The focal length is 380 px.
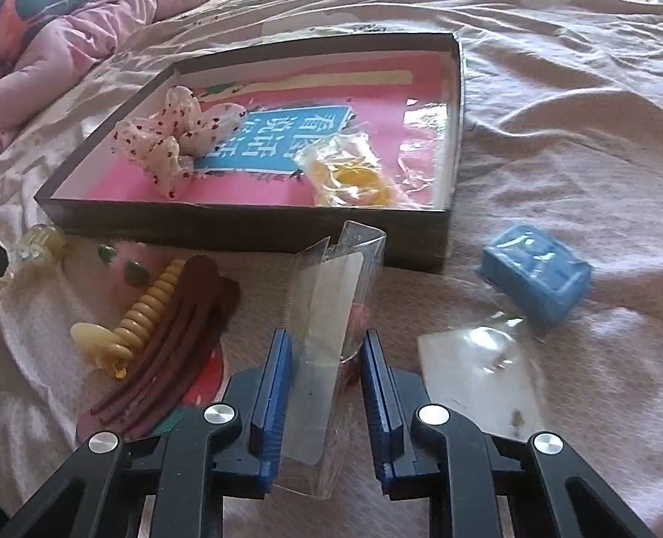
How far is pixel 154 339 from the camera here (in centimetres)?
16.5

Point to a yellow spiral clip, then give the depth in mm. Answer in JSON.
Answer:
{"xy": [130, 328], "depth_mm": 164}

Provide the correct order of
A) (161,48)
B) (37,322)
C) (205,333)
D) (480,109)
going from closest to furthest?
(205,333) → (37,322) → (480,109) → (161,48)

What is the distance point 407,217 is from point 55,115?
651 millimetres

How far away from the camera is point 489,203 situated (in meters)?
0.195

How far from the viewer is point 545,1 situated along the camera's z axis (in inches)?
15.50

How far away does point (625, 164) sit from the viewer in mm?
182

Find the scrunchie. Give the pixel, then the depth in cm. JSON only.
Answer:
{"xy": [170, 138], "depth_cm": 24.2}

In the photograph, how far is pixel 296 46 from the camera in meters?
0.315

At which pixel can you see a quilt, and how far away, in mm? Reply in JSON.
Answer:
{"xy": [37, 70], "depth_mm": 539}

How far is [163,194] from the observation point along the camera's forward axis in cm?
23.0

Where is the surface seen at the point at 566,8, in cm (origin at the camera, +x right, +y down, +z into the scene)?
(34.6, -37.0, 37.6)

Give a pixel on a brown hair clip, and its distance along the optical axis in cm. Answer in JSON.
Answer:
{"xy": [170, 343], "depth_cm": 16.2}

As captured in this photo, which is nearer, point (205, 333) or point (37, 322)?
point (205, 333)

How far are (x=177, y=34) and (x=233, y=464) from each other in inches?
30.50

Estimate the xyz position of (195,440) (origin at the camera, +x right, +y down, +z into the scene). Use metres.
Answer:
(-0.027, 0.035, 0.068)

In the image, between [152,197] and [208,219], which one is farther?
[152,197]

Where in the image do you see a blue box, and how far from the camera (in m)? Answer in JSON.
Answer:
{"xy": [537, 278], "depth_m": 0.130}

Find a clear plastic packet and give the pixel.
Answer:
(332, 319)

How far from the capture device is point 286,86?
0.321 meters

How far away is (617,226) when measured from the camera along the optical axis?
159 millimetres

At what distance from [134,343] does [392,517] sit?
0.440ft

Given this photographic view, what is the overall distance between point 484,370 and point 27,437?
21.7 cm
